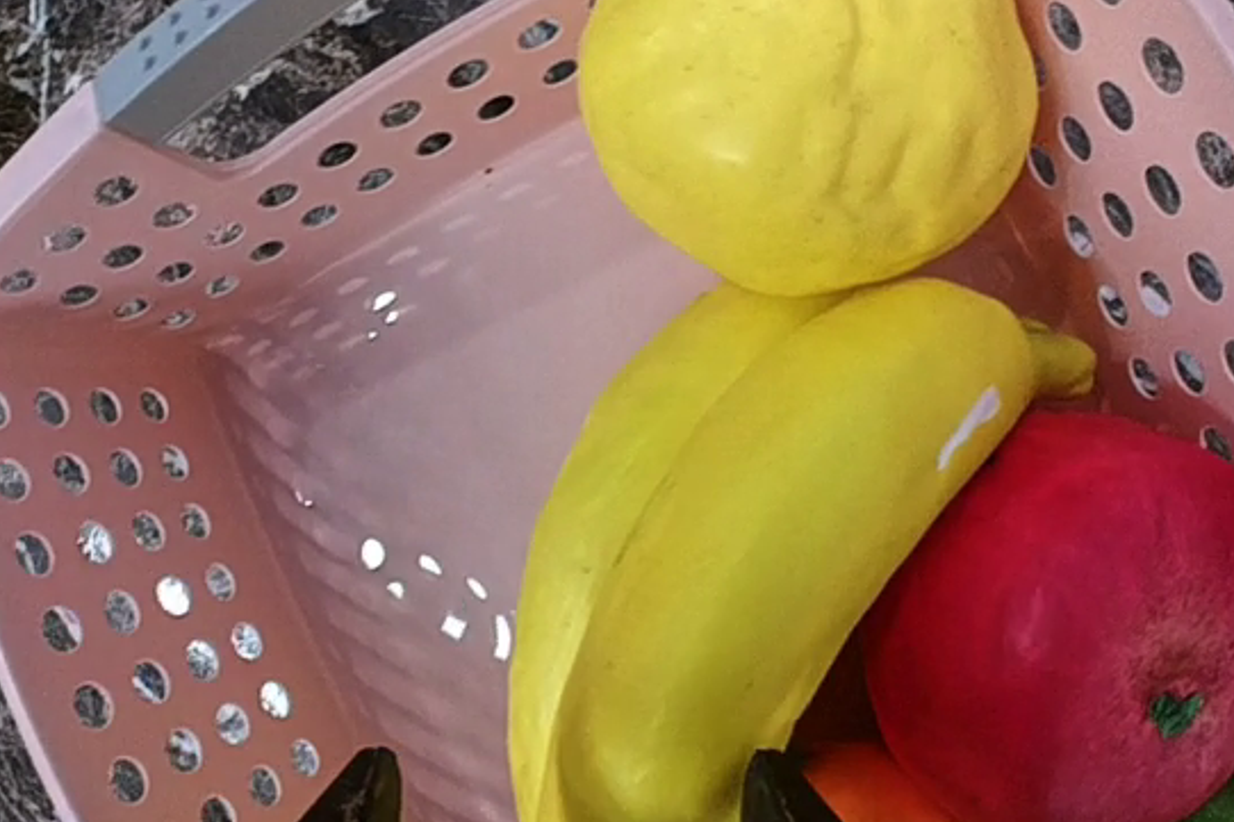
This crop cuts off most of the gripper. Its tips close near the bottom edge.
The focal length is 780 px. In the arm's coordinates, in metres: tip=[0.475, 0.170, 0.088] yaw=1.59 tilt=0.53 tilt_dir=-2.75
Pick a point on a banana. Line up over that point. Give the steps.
Banana: pixel (750, 529)
Where the gripper would land: (573, 784)
Offset right in the image ≈ 0.023 m
Offset up in the image ≈ 0.036 m
Image right, in the arm's axes = (cos(yaw), sin(yaw)) = (cos(1.59), sin(1.59)) = (-0.019, 1.000)
Image up, in the arm's axes = (-sin(yaw), cos(yaw)) = (-1.000, -0.019)
Move = offset right * image right + offset up * image up = 0.023 * (-0.019, 1.000) + 0.036 * (-1.000, -0.019) = (-0.036, 0.022) m
Target = tip + move = (0.475, 0.170) + (-0.036, 0.022) = (0.439, 0.192) m
Length of the move = sqrt((-0.036)^2 + 0.022^2) = 0.042 m
Already lined up (within 0.02 m)? 0.042 >= 0.02, so no
